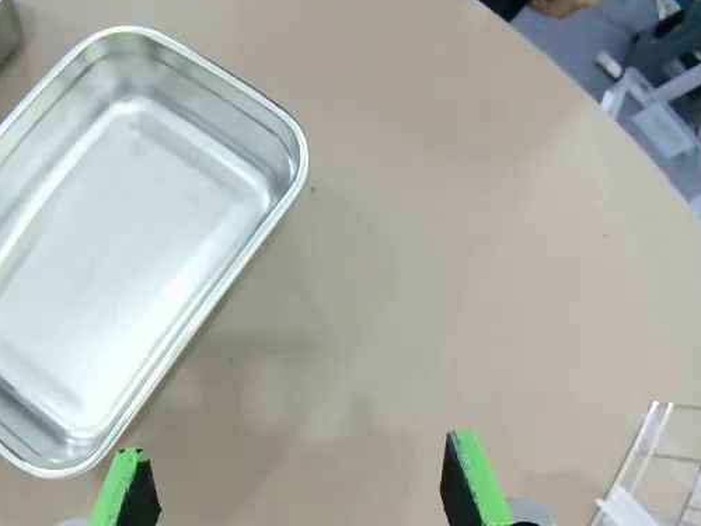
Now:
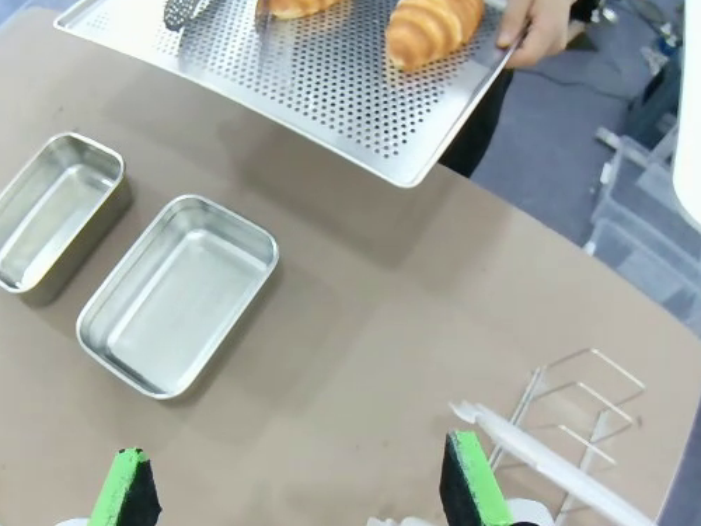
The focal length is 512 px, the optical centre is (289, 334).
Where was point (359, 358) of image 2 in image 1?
[426, 373]
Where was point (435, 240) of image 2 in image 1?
[547, 174]
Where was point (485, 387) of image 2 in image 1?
[597, 427]
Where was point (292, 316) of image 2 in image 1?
[310, 283]
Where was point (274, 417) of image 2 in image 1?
[269, 478]
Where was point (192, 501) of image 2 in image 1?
out of view
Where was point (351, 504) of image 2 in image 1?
out of view
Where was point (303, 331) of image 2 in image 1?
[330, 315]
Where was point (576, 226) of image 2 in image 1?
hidden
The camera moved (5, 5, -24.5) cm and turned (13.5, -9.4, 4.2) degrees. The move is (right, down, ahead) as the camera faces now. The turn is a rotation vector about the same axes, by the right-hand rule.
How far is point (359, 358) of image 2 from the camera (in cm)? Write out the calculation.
Same point in image 1: (426, 373)
Lens distortion: small
Without the rotation = (426, 373) rotated by (-13.5, 9.4, -4.2) degrees = (538, 491)
Disparity in x = 538 - 359 = 179 px
Pixels from centre = 538 - 289 = 249 px
Depth = (focal length * move right - pixels from centre * move ahead) / disparity = (512 * 5 - 249 * (-24.5)) / 179 = (2560 - (-6100.5)) / 179 = 8660.5 / 179 = 48.4 cm
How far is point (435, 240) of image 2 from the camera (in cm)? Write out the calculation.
Same point in image 1: (547, 174)
Lens distortion: too large to triangulate
Depth ≈ 51.7 cm
